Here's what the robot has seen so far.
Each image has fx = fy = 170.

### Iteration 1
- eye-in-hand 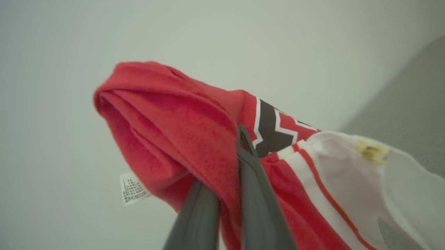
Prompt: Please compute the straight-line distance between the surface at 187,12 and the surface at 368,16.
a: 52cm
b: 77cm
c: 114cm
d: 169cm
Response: a

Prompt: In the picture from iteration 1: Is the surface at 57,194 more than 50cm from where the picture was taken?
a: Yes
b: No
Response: b

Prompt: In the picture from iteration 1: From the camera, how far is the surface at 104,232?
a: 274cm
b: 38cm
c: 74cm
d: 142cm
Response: b


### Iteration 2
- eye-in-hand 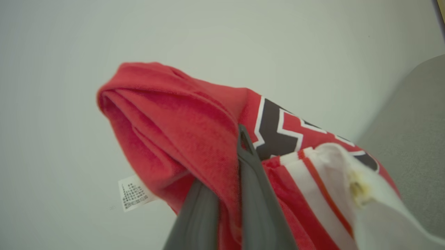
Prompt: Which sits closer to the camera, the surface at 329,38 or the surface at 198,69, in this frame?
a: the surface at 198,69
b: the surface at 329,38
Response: a

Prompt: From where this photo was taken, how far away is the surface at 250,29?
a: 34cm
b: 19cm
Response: a

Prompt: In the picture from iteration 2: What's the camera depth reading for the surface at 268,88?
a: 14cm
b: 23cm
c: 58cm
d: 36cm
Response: d

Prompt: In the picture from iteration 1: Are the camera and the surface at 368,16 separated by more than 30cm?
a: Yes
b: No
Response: a

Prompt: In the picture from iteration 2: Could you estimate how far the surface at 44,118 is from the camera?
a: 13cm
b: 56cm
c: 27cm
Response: c

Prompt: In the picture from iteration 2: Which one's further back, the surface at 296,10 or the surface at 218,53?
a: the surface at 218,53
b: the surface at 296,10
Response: b

